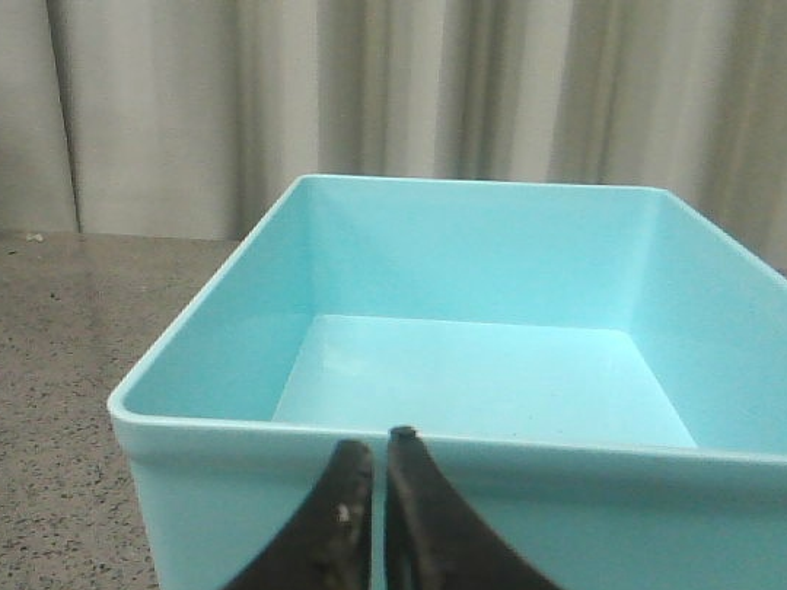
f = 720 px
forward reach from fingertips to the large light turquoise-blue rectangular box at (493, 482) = 64 mm.
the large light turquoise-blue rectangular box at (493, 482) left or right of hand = Right.
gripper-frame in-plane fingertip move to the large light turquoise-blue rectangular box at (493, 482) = 32 mm right, then 34 mm down.
